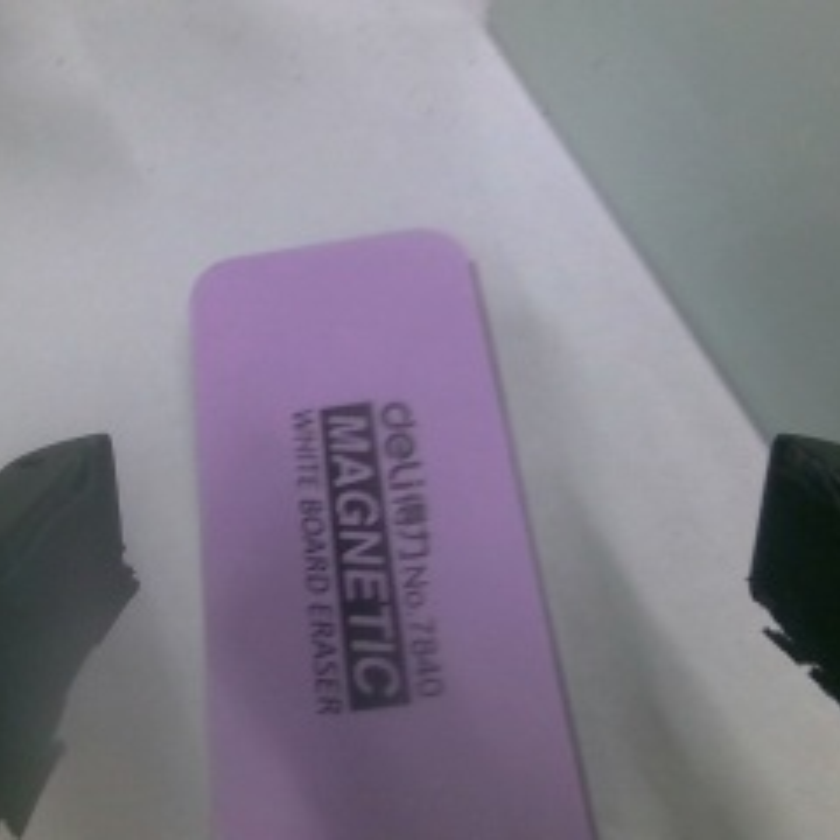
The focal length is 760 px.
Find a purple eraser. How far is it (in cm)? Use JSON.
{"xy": [390, 708], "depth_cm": 10.4}
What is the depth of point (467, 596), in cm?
10.9
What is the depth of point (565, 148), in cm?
17.5
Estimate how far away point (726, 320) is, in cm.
14.6
